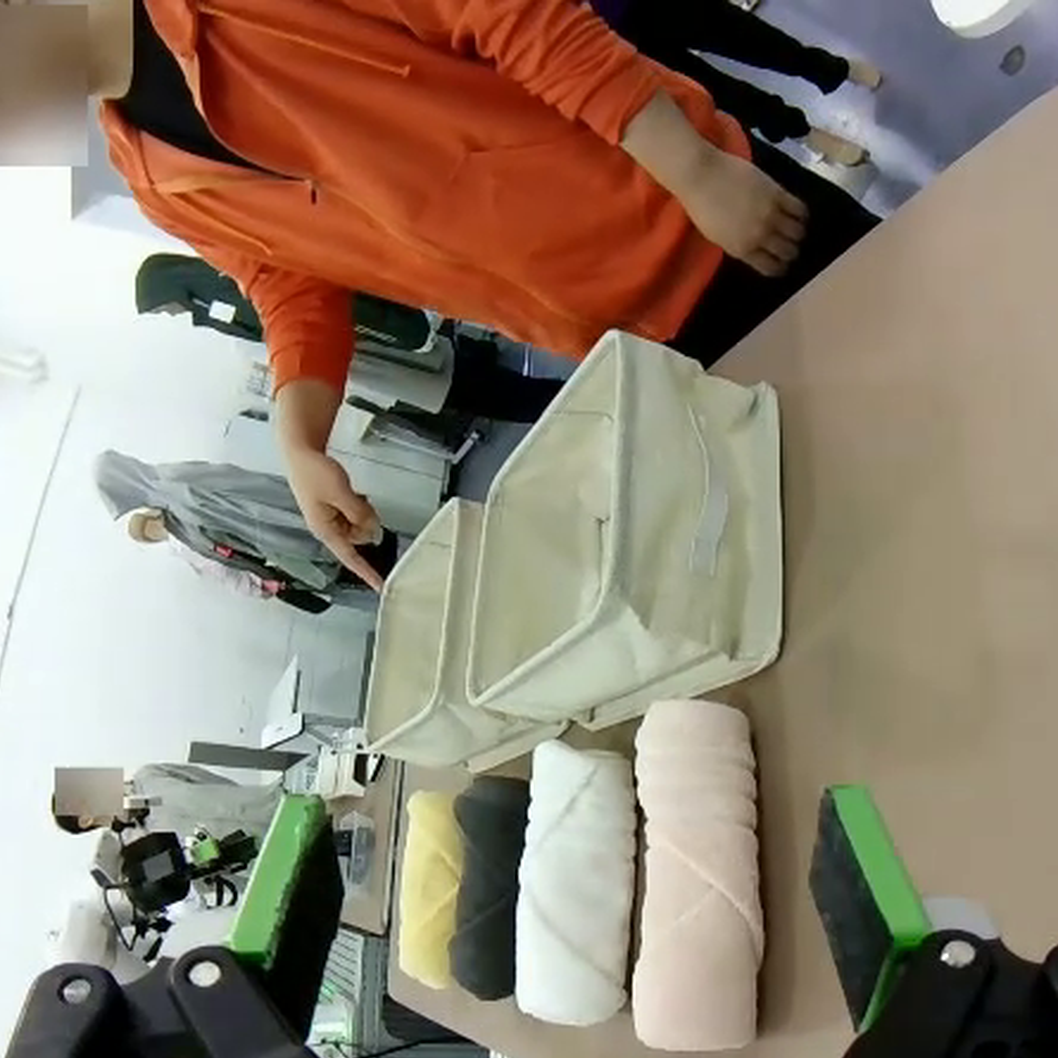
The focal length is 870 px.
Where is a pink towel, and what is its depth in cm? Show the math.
Position in the image: (697, 868)
Edges: (644, 874), (760, 875)
Size in the image = √((760 - 644)² + (875 - 874)²) = 116 px
Actual size ≈ 7.1 cm
Depth = focal length · actual size / size in the image = 870 · 7.1 / 116 = 53.2 cm
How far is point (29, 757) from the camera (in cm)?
414.6
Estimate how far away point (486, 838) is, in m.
0.766
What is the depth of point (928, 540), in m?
0.456
